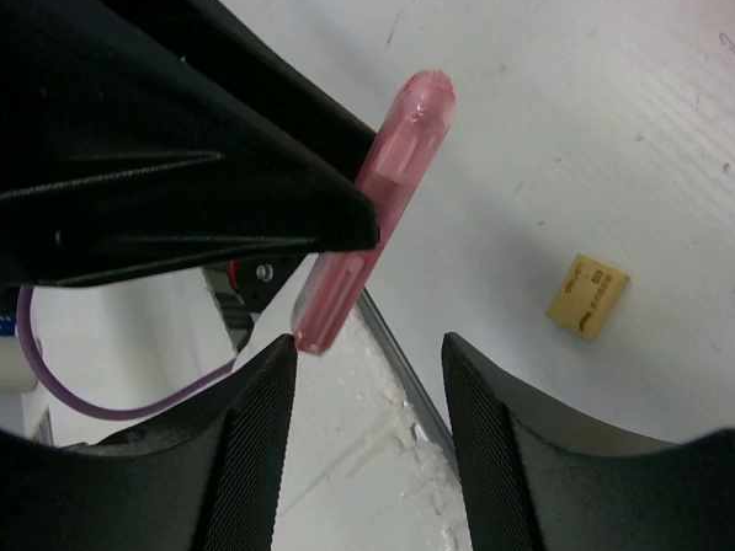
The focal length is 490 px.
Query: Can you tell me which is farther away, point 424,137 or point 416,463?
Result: point 416,463
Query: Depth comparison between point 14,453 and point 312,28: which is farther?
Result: point 312,28
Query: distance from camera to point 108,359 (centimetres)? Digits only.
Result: 55.0
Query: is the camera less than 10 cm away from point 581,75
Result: nope
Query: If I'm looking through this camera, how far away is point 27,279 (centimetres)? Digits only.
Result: 10.8
